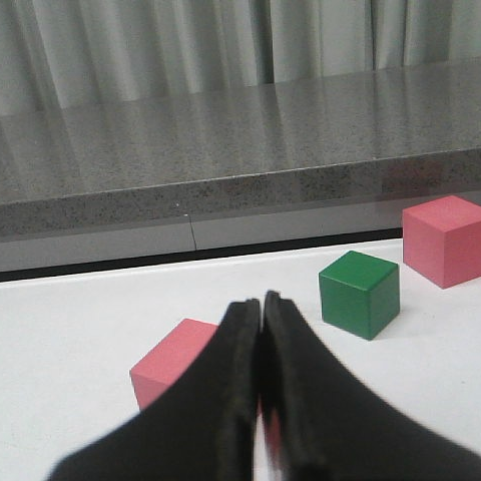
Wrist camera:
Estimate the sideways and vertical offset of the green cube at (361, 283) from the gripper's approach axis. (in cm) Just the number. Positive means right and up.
[8.4, -11.1]
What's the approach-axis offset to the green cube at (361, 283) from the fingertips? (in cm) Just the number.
24.9
